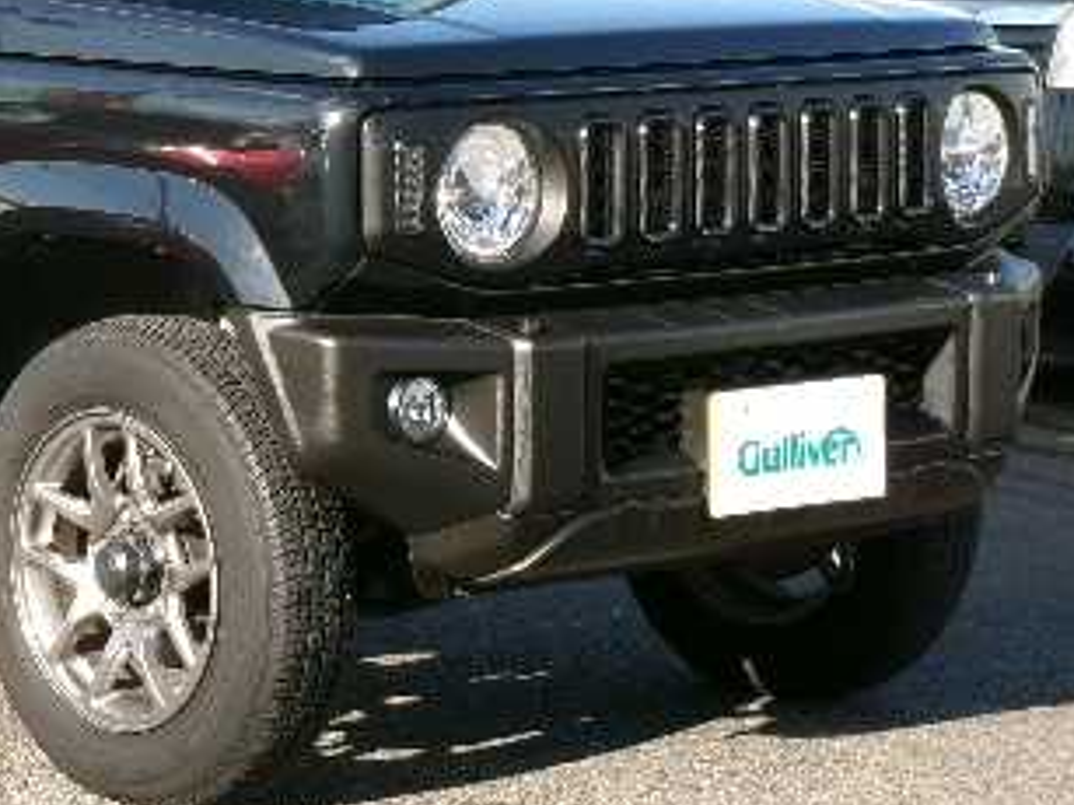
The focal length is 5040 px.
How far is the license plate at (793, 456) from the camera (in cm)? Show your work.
Endpoints: (702, 446), (887, 446)
Actual span ≈ 25.0 cm
Span in the image = 887 − 702 = 185 px
Depth = focal length × actual span ÷ span in the image = 5040 × 25.0 ÷ 185 = 681.1 cm
